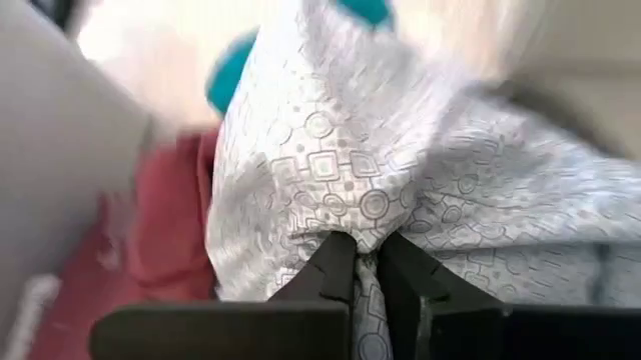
- What's the depth of the spot at (245, 312) in this frame (millimeters)?
- ~35 millimeters
- Given the spot at (102, 235) and the grey-white patterned cloth at (363, 222), return the one farther from the camera.
- The spot at (102, 235)
- Need depth of the spot at (107, 107) from the camera. [millimeters]
- ~233 millimeters
